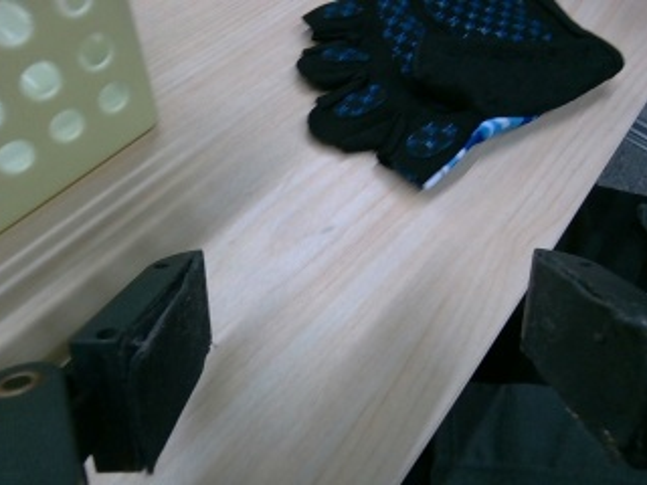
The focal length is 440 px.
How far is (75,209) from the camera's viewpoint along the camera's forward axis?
0.132 metres

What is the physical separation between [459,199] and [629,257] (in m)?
0.167

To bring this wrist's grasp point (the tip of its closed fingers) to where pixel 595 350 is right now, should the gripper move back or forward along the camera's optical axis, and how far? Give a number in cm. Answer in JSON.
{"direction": "back", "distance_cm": 4.1}

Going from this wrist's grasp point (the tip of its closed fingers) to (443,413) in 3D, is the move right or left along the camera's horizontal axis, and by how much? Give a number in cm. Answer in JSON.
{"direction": "right", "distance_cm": 1.9}

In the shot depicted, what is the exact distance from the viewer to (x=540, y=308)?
3.44 inches

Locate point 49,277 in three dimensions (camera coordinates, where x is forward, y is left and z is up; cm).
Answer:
(12.1, 7.5, -1.0)

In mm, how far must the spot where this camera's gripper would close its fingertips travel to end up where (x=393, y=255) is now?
24

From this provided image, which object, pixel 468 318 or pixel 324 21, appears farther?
pixel 324 21

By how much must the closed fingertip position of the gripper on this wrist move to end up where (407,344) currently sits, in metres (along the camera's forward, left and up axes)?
(0.008, -0.011, -0.021)

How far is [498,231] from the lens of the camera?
0.469 ft

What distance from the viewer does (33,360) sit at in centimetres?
11.1

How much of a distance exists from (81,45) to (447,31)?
136 millimetres

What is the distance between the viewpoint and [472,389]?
20.6 cm

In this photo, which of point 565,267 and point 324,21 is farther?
point 324,21

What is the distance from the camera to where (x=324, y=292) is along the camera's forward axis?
0.127 meters

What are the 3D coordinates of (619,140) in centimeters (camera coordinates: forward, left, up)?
(16.9, -11.7, 4.0)

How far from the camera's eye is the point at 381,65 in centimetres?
16.7

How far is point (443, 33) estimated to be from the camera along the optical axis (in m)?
0.176

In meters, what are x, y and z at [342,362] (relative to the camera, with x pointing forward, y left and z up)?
(0.118, -0.005, -0.032)

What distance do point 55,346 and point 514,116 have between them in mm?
159

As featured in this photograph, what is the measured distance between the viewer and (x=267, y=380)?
4.48 inches

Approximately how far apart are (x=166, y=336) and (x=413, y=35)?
0.504 feet

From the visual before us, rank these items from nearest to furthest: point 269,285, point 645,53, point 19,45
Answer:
point 19,45 < point 269,285 < point 645,53

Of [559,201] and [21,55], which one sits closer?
[21,55]

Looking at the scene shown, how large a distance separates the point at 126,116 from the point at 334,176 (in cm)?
6.7

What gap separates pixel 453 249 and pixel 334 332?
0.047 meters

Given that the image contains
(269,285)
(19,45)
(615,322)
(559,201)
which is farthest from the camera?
(559,201)
